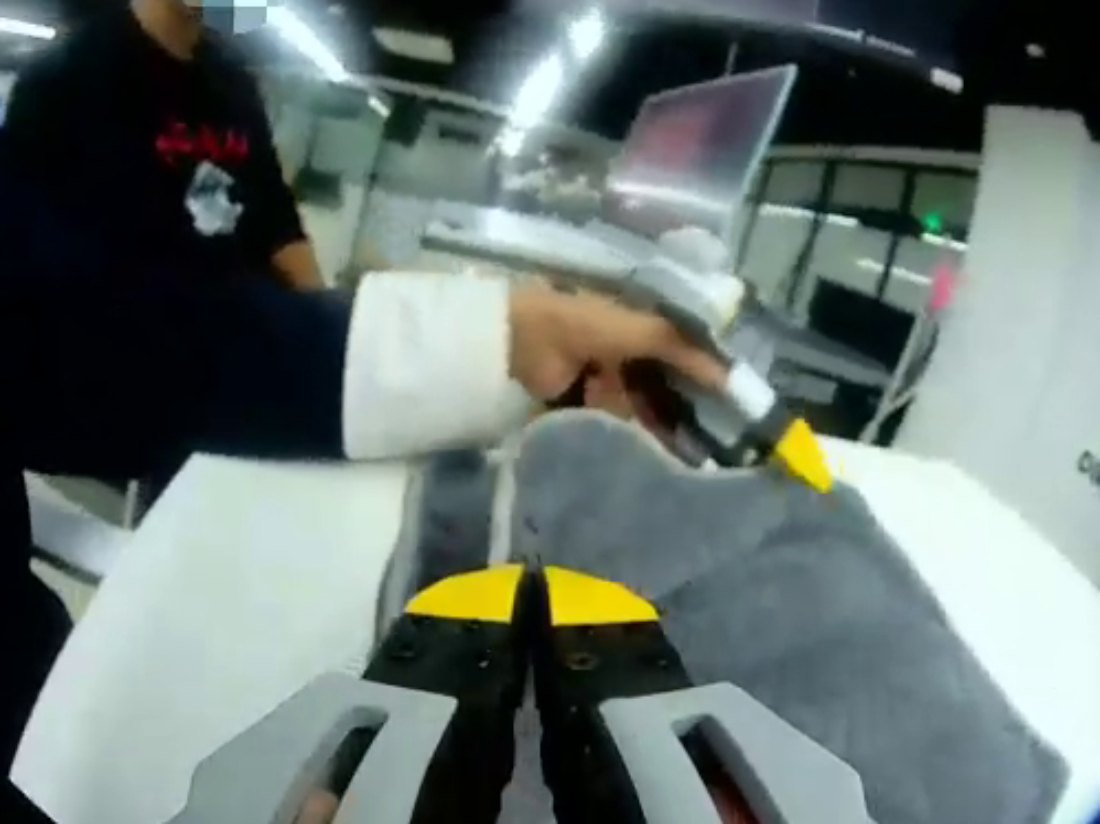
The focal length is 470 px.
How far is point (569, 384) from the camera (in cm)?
27.9
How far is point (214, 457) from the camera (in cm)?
20.7
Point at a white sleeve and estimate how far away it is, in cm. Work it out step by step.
Pixel: (430, 384)
Edge pixels: (344, 368), (507, 355)
Size in pixels = √((507 − 344)² + (368 − 355)²) = 164 px
Physical size ≈ 8.4 cm
Depth = focal length × physical size ÷ size in pixels = 470 × 8.4 ÷ 164 = 24.1 cm
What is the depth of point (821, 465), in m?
0.228
